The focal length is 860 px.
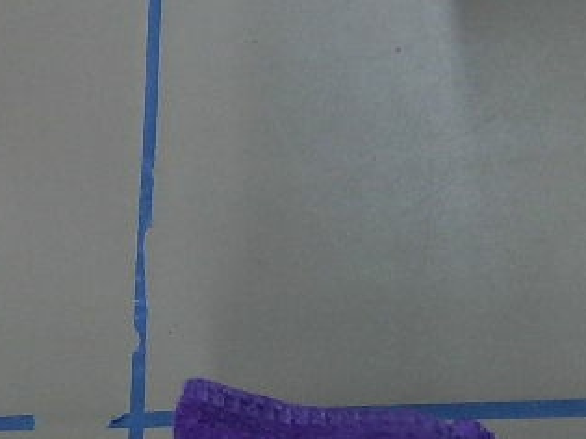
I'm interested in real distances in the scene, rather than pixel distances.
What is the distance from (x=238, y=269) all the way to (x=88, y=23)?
0.237m

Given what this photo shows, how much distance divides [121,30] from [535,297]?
0.349 m

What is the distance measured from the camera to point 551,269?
1.727ft

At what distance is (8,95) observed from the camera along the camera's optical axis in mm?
641

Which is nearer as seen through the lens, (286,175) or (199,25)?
(286,175)

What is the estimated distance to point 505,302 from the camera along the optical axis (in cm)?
52.3

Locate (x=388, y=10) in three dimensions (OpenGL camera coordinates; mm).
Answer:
(63, 141, -609)

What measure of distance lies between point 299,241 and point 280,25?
0.163m

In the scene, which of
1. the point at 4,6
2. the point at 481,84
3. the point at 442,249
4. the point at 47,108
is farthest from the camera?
the point at 4,6

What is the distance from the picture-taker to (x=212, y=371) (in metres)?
0.536

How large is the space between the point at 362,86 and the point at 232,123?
90 mm

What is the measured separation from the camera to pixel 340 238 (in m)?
0.555

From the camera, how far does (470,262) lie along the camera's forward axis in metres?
0.536

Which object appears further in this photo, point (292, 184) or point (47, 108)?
point (47, 108)

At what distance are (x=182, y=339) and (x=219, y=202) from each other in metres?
0.097

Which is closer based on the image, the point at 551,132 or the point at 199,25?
the point at 551,132

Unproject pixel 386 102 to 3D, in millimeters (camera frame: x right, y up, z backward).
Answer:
(60, 76, -584)

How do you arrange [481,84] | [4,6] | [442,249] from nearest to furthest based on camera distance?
[442,249] → [481,84] → [4,6]

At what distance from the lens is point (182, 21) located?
0.637m

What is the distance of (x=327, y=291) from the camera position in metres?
0.544

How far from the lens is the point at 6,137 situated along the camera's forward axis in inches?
24.70

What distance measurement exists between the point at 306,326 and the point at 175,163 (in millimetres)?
151

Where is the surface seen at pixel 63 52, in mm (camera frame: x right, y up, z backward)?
(-173, 127, -646)
